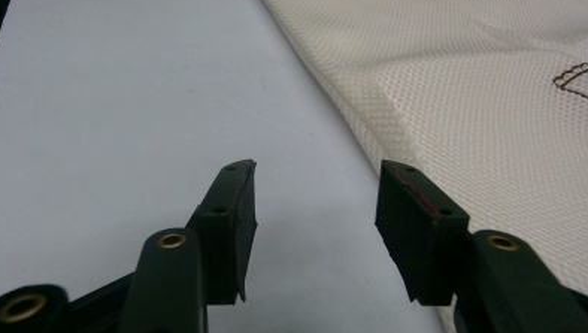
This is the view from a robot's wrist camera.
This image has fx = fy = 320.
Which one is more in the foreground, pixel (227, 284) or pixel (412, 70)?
pixel (227, 284)
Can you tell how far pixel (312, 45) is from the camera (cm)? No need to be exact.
24
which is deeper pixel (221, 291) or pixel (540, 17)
pixel (540, 17)
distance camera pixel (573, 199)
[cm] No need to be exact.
17
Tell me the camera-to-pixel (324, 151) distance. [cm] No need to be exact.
19
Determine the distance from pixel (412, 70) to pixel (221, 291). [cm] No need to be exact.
18
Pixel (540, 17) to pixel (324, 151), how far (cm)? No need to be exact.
29
